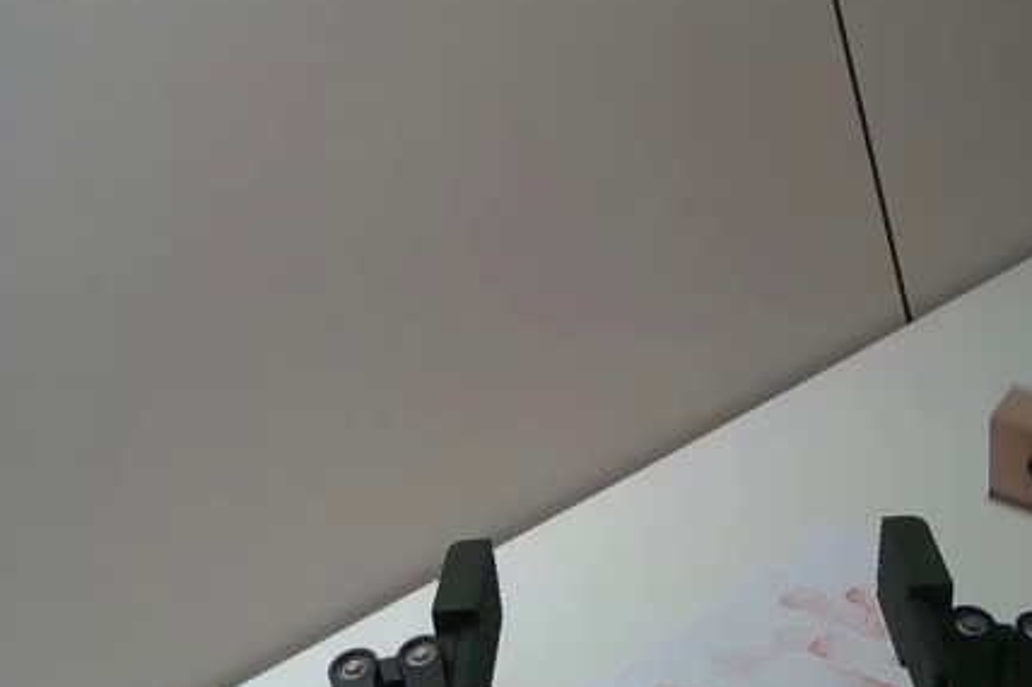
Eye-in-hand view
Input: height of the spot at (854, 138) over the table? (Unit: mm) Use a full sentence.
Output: Measured up from the table, the spot at (854, 138) is at 117 mm.
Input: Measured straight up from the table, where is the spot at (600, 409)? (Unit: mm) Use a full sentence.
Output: Measured up from the table, the spot at (600, 409) is at 21 mm.
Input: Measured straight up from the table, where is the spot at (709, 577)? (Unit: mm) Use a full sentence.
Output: The spot at (709, 577) is 0 mm above the table.
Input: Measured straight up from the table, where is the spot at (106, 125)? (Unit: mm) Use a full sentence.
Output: Measured up from the table, the spot at (106, 125) is at 238 mm.
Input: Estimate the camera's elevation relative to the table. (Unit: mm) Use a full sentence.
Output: The lens's height over the table is 277 mm.
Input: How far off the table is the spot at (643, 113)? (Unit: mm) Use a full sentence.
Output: Relative to the table, the height of the spot at (643, 113) is 172 mm.
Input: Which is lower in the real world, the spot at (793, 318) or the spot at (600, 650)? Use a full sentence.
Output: Of the spot at (793, 318) and the spot at (600, 650), the spot at (600, 650) is lower.
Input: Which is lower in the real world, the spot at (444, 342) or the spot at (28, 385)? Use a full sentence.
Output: The one that's lower is the spot at (444, 342).
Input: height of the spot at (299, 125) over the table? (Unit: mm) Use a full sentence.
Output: The spot at (299, 125) is 216 mm above the table.
